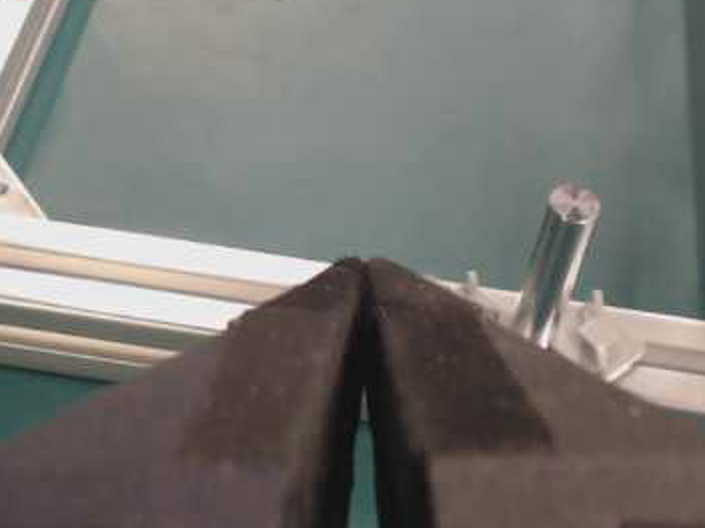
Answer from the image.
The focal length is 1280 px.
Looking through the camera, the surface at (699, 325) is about 347 mm away.
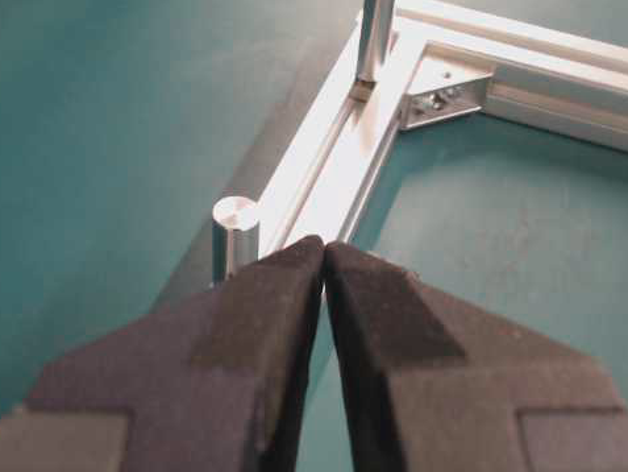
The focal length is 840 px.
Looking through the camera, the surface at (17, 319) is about 282 mm away.
